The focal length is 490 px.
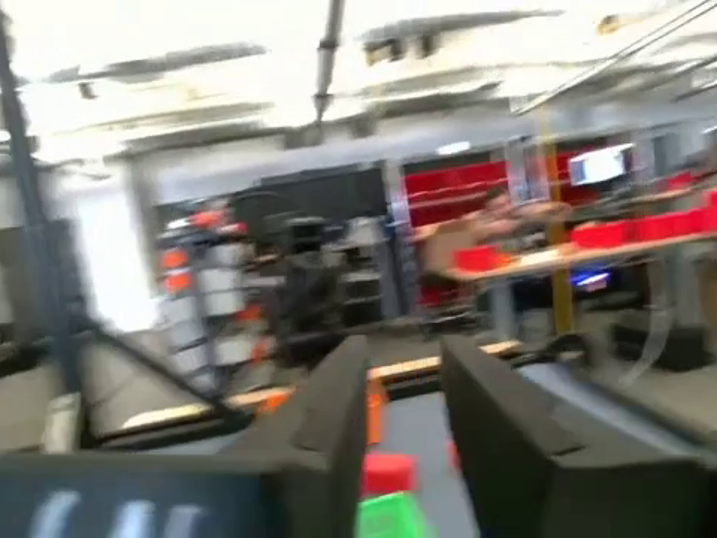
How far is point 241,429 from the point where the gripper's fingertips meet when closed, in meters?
0.682

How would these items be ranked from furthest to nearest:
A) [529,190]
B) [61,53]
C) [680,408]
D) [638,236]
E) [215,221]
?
[529,190], [61,53], [215,221], [638,236], [680,408]

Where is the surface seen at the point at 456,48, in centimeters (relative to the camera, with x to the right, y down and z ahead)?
(88.4, -199.6, 436.1)

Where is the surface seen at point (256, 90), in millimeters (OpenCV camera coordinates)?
(-924, -1609, 4344)

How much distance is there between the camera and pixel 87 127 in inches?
179.69

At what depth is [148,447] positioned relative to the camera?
713mm

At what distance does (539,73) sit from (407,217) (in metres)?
1.883

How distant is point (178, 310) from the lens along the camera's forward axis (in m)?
2.805

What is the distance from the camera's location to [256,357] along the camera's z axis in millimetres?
3074

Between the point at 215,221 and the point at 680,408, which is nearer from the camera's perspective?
the point at 680,408

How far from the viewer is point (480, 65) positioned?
4512mm

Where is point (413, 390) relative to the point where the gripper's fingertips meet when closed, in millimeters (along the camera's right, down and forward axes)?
(74, 170, 641)

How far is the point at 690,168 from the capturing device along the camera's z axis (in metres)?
3.369

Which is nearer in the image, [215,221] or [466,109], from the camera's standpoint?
[215,221]

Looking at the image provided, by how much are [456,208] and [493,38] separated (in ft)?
4.987

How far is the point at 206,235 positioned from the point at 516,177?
302.3 cm

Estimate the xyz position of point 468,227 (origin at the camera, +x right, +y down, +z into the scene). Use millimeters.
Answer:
(662, -249, 2922)

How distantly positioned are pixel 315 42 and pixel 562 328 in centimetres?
286.6

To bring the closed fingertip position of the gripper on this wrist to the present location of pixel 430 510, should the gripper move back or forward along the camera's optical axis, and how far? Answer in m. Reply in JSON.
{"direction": "forward", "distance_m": 0.343}

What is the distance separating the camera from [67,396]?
69.8 cm

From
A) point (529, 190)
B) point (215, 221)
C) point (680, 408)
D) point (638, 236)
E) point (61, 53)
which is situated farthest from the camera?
point (529, 190)

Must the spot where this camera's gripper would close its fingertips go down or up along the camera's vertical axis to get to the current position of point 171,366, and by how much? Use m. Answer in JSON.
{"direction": "down", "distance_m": 0.128}

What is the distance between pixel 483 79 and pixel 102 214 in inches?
152.96

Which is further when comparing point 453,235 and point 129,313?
point 129,313

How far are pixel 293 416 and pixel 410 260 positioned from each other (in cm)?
436.5

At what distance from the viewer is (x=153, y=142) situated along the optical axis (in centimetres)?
464.8

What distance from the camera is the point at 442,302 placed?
14.435 ft
